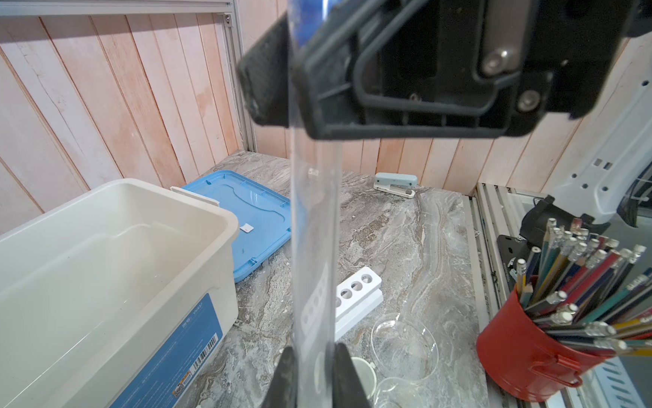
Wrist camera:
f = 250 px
| depth to the surface at column 566, row 74 | 87 mm |
| the surface at column 339, row 353 / the surface at column 531, row 93 distance | 104 mm |
| the surface at column 341, row 396 range from camera | 67 mm |
| the surface at column 471, row 381/the surface at column 531, row 93 farther from lens | the surface at column 471, row 381 |
| sensor-to-surface at column 431, row 194 distance | 671 mm |
| distance to the surface at column 154, row 67 minus distance to the surface at column 339, row 353 | 463 mm |
| straight-line distance the surface at column 471, row 381 to the surface at column 431, row 194 | 425 mm |
